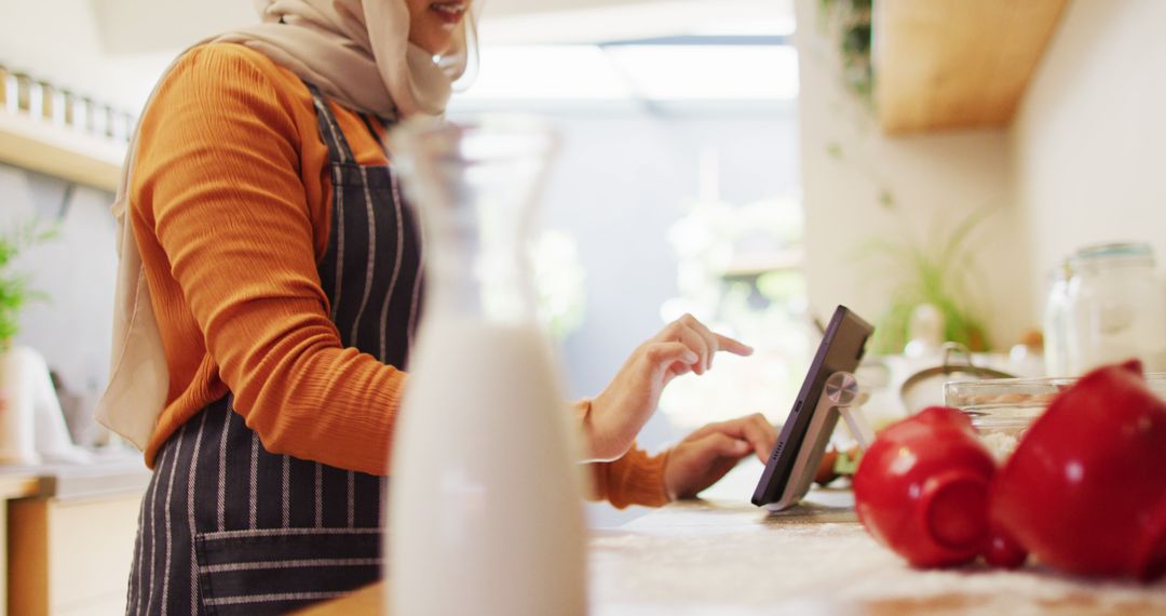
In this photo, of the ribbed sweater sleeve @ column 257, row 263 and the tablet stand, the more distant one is the tablet stand.
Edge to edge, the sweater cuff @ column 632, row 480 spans 0.07 m.
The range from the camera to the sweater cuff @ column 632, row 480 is 1.52 m.
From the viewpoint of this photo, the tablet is 1.34 m away.
